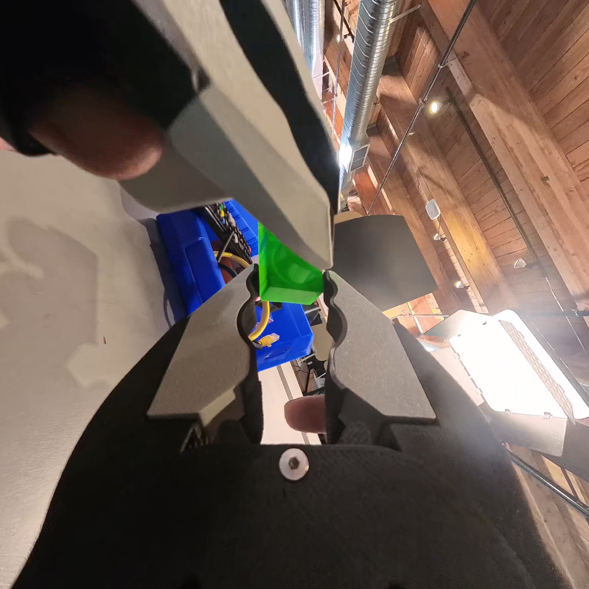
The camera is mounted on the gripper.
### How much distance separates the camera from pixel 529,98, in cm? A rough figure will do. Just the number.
217

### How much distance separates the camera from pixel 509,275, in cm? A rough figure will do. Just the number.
316

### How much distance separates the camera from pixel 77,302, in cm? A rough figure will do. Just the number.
14

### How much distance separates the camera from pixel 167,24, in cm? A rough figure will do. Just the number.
4

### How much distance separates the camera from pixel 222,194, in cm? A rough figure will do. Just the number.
7

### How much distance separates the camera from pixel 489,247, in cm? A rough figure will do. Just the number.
328

